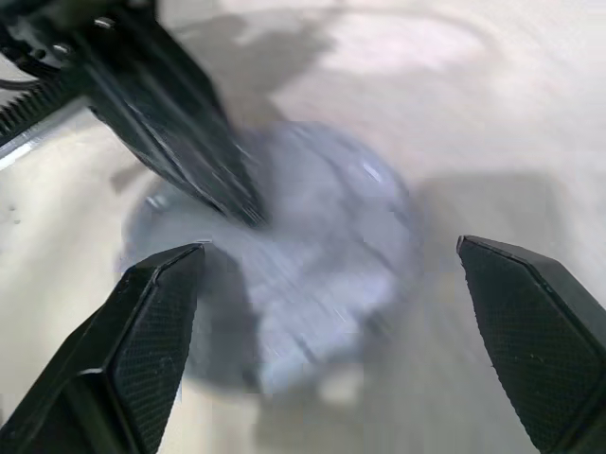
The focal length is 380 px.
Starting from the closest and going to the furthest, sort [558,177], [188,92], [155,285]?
[155,285] < [188,92] < [558,177]

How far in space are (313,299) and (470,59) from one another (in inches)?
6.22

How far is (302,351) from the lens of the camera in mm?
109

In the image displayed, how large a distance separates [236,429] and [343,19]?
22.1 cm

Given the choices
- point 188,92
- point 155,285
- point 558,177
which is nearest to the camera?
point 155,285

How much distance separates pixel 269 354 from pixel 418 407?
4.8 cm

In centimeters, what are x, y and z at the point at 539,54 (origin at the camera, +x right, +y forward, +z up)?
(11.9, 18.3, 8.6)

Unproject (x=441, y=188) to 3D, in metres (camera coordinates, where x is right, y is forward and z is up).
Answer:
(0.056, 0.146, 0.015)

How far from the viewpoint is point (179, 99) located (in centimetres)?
10.8

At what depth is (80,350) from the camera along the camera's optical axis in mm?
59

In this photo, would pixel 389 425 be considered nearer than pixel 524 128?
Yes

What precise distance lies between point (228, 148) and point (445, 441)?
0.105 meters

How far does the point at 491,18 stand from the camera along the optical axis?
7.92 inches

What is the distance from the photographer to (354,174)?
0.450 feet

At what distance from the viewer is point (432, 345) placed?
0.373 feet

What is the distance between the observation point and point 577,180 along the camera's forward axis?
145 millimetres

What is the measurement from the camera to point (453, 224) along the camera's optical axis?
0.135m

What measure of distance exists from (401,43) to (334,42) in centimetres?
3.7

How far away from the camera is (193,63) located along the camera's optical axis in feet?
0.362

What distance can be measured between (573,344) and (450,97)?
0.146 metres

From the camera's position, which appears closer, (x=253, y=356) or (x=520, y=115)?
(x=253, y=356)

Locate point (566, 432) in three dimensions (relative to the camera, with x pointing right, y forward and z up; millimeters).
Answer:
(44, 61, -34)

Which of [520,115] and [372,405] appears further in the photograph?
[520,115]
